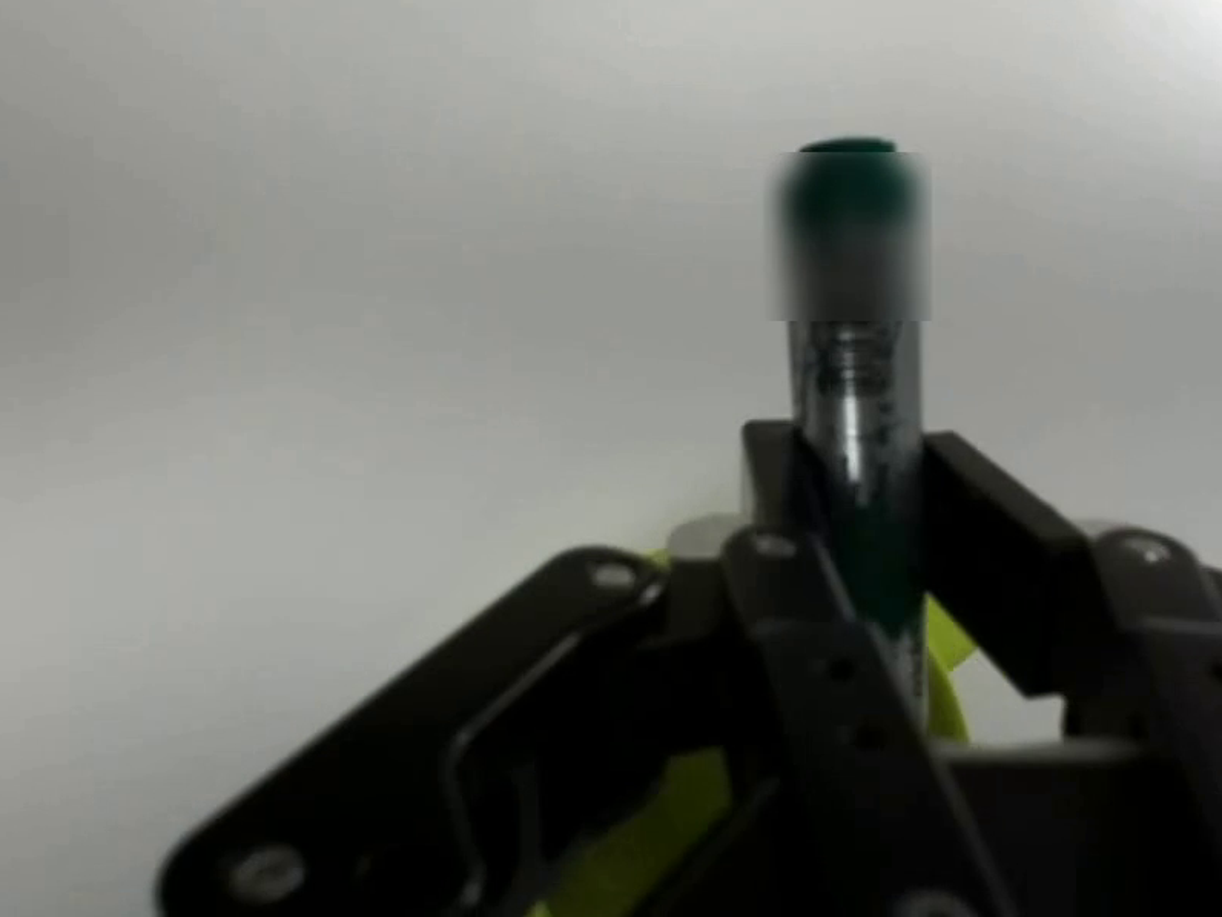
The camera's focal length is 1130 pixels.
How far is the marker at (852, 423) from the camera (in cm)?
15.2
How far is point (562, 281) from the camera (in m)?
0.305
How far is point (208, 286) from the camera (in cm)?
27.6
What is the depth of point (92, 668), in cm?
24.7
